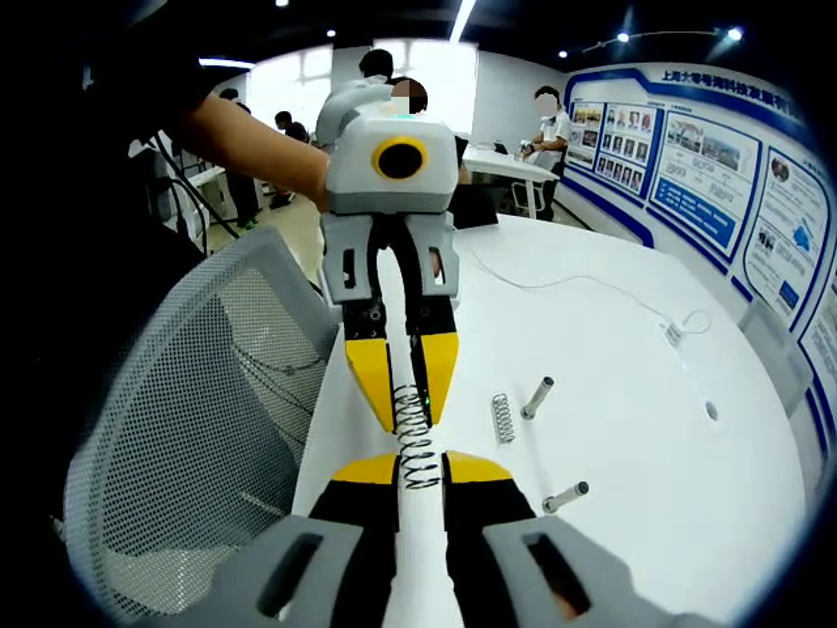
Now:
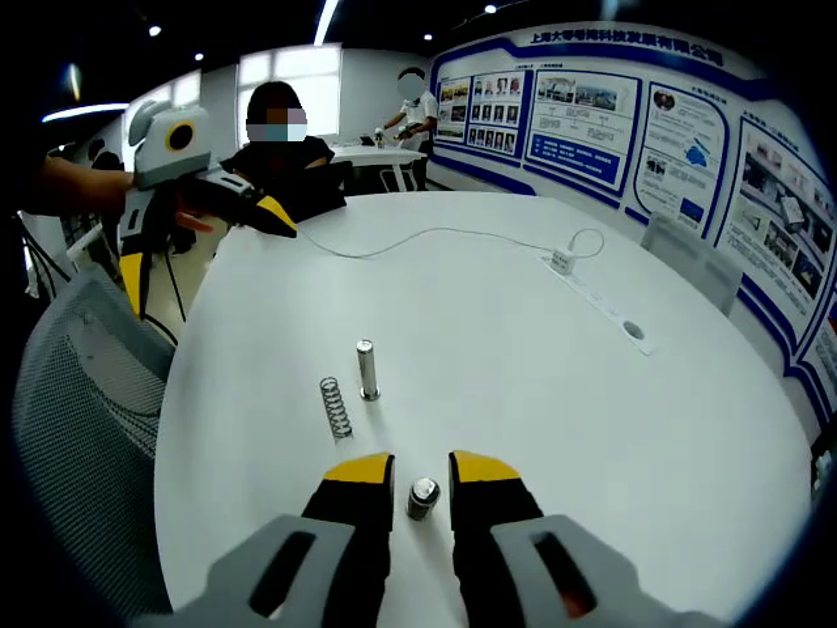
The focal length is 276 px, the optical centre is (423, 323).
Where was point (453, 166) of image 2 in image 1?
[580, 192]
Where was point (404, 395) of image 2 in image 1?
[551, 421]
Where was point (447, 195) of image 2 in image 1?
[588, 237]
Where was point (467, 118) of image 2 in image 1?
[598, 145]
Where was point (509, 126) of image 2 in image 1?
[637, 163]
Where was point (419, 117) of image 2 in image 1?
[554, 136]
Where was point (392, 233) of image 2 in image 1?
[544, 268]
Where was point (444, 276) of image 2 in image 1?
[586, 325]
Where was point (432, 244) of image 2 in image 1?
[577, 288]
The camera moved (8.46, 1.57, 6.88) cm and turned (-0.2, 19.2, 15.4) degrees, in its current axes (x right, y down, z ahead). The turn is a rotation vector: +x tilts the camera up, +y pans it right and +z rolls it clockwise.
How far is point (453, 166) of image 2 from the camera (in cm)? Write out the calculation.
Same point in image 1: (580, 192)
Lens distortion: too large to triangulate
Depth ~ 365.7 cm
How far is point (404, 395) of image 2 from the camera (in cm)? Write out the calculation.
Same point in image 1: (551, 421)
Lens distortion: too large to triangulate
Depth ~ 22.8 cm
